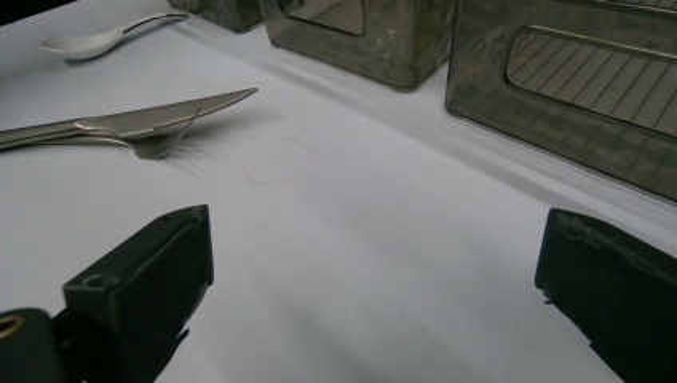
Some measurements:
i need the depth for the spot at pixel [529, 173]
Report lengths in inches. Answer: 6.9
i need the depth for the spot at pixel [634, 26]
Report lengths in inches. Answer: 5.0
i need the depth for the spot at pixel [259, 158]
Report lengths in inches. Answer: 8.3
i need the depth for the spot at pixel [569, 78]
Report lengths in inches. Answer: 8.6
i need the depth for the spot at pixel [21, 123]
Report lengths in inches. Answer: 10.8
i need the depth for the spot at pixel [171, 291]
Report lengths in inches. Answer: 2.8
